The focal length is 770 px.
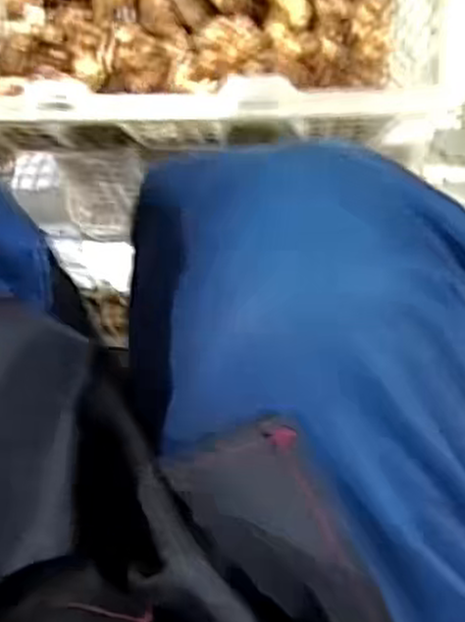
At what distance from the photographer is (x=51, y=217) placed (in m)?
0.857

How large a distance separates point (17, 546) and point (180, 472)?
0.308 feet

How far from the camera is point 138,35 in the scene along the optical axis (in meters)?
0.573

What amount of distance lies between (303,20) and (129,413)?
34.7 cm

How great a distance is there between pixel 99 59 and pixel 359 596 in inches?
16.93

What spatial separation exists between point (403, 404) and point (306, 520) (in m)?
0.057

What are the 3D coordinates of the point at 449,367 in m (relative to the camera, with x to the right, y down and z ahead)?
(0.083, 0.022, 0.304)

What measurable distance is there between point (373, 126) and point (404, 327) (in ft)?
1.006

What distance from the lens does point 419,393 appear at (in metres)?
0.295

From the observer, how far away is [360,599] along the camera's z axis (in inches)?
11.03

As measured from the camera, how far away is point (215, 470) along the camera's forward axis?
0.308 m

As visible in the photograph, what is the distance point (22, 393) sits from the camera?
0.351 metres

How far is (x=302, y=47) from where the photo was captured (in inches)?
22.44

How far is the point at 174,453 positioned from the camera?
1.063 ft

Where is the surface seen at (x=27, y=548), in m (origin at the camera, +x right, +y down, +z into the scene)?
(-0.097, 0.113, 0.351)

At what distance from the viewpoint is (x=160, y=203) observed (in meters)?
0.362

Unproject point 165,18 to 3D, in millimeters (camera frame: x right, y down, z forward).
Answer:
(-51, -212, 583)

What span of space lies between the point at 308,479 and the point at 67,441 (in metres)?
0.138
